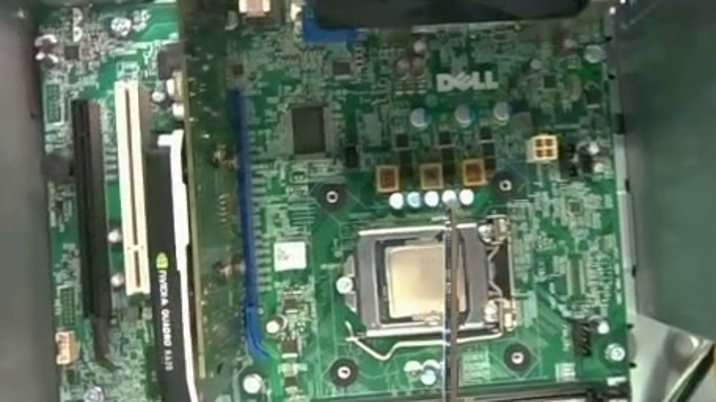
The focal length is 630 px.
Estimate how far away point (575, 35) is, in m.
0.275
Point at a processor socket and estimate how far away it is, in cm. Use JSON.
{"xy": [399, 263], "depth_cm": 26.3}
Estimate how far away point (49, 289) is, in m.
0.259
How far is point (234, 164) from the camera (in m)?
0.241
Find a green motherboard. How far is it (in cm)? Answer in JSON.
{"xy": [311, 153], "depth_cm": 26.6}
